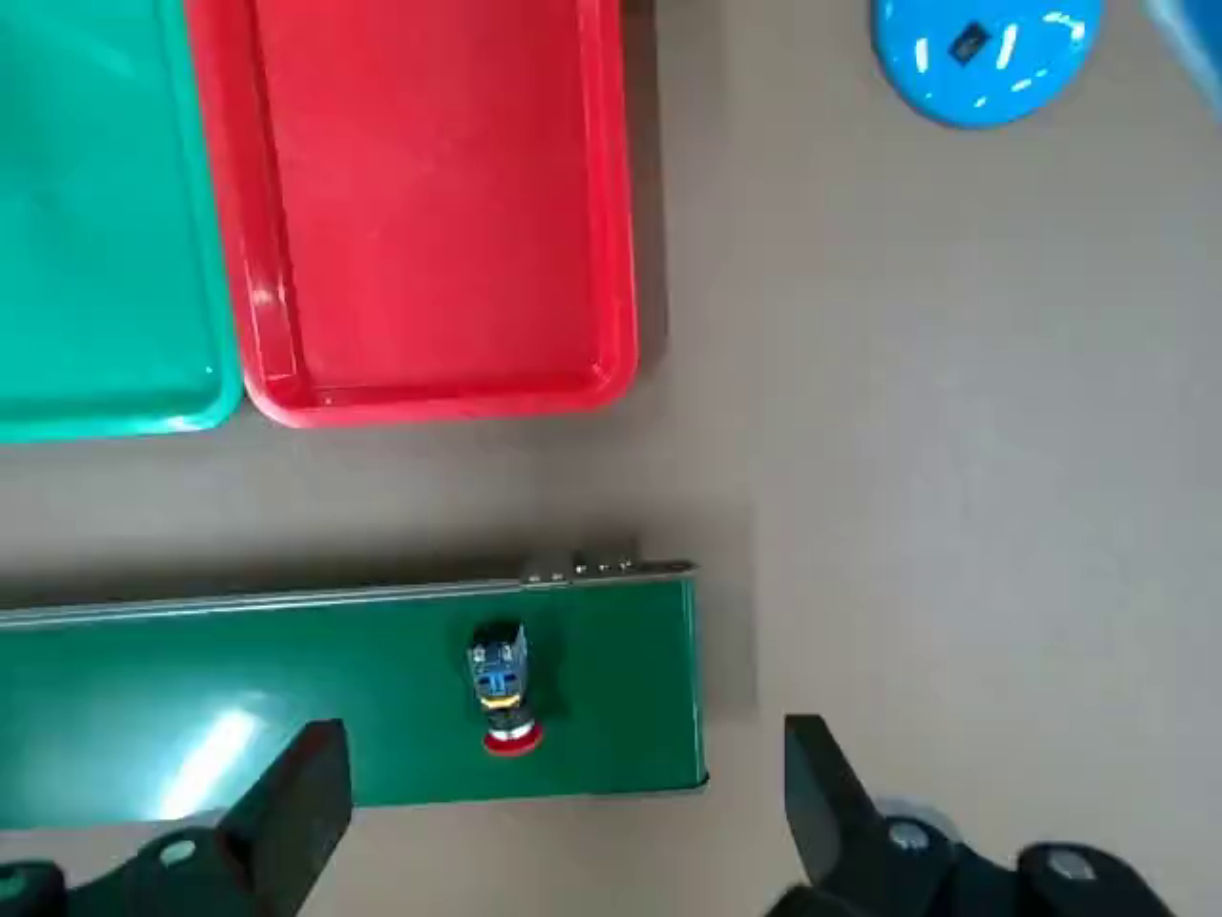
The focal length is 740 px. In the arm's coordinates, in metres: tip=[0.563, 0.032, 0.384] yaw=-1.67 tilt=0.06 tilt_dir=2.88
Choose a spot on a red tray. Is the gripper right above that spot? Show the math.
Red tray: at (417, 153)
Spot straight below the gripper: (608, 445)
Error right in the picture ≈ -0.124 m
Error up in the picture ≈ 0.197 m
Picture right, in the arm's axes = (cos(yaw), sin(yaw)) = (cos(-1.67), sin(-1.67)) = (-0.099, -0.995)
Picture up, in the arm's axes = (-sin(yaw), cos(yaw)) = (0.995, -0.099)
Move = error right * picture right + error up * picture up = -0.124 * (-0.099, -0.995) + 0.197 * (0.995, -0.099) = (0.208, 0.104) m
New position = tip + move = (0.563, 0.032) + (0.208, 0.104) = (0.771, 0.136) m
Distance to move = sqrt(0.208^2 + 0.104^2) = 0.233 m
Lined up (within 0.02 m)? 0.233 >= 0.02, so no
